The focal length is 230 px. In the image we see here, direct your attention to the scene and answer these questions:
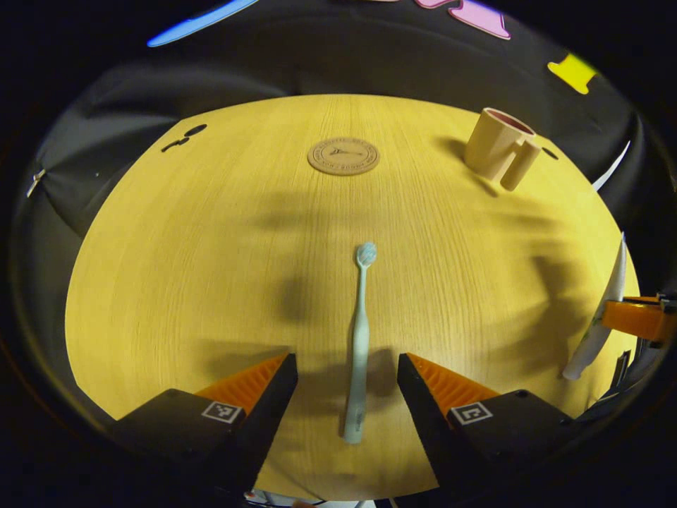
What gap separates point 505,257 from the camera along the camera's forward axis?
18.7 cm

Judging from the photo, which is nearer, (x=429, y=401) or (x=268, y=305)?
(x=429, y=401)

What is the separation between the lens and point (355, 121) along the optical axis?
1.043ft

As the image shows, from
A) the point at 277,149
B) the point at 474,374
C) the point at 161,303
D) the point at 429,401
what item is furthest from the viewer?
the point at 277,149

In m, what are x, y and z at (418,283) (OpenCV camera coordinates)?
(0.066, 0.027, 0.176)

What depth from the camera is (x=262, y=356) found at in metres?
0.145

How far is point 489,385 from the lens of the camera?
12.4cm

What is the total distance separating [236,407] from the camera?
6.5 cm

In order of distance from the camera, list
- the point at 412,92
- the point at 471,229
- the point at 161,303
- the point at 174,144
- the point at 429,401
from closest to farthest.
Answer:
the point at 429,401, the point at 161,303, the point at 471,229, the point at 174,144, the point at 412,92

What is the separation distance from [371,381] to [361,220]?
157 mm

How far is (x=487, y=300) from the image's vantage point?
0.165 meters

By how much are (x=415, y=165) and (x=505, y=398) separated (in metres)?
0.284

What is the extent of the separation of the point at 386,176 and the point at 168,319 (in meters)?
0.282

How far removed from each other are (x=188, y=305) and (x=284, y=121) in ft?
1.154

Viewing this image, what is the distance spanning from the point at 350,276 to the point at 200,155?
318 mm

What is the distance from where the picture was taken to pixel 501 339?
145 millimetres

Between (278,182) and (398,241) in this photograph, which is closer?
(398,241)

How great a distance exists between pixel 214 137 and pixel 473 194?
0.422 meters

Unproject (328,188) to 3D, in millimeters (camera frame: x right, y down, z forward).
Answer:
(-11, -80, 232)

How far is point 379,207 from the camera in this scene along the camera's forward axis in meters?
0.218

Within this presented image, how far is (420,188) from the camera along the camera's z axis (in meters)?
0.234

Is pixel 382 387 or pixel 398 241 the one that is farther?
pixel 398 241

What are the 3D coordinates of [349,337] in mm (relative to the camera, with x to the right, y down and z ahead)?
(8, 69, 154)
